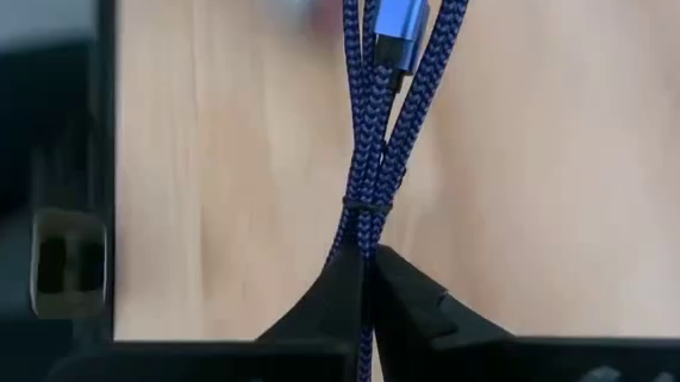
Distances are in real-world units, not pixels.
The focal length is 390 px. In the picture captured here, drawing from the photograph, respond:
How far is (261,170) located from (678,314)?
0.217 metres

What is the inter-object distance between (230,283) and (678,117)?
0.811 ft

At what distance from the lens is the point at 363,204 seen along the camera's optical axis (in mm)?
98

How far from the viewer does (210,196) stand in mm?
224

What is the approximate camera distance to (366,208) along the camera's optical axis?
0.322ft

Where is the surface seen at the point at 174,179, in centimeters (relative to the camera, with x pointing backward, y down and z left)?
(-23.0, -0.7, 10.0)

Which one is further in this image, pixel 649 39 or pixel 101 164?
pixel 101 164

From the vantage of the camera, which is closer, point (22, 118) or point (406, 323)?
point (406, 323)

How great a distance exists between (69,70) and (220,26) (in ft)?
0.364

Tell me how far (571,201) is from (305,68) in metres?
0.163

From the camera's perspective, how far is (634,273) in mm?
184

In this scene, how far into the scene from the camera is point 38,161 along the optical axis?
0.794ft

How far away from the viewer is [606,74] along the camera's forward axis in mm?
205

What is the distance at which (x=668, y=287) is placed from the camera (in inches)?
7.12

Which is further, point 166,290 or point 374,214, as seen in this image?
point 166,290

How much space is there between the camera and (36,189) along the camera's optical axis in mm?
237

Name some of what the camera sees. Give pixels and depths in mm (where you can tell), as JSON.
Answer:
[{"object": "metal plug", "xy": [399, 25], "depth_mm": 92}, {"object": "thin tie", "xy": [363, 206]}]

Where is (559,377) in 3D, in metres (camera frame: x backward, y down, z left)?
(-0.036, 0.017, -0.020)
